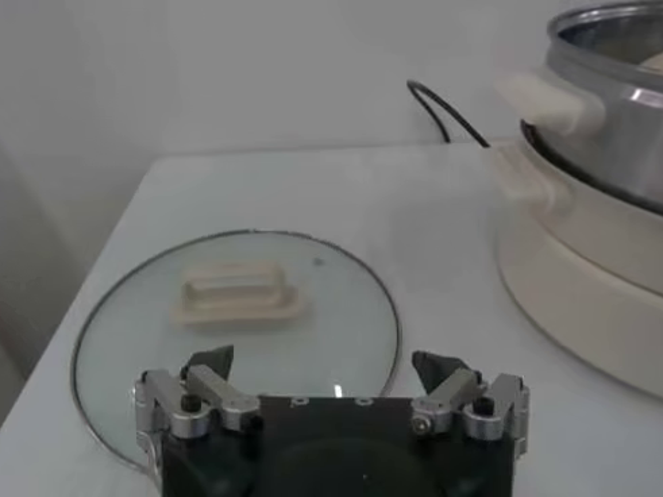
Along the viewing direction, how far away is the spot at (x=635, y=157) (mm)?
roughly 286 mm
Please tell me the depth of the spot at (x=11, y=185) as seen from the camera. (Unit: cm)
roughly 65.9 cm
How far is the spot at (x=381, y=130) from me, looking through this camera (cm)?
roughly 68.5 cm
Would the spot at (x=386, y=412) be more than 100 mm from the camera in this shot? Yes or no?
yes
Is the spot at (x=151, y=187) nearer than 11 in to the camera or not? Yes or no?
no
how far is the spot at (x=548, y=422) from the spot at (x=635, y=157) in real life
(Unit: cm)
roughly 19.1 cm
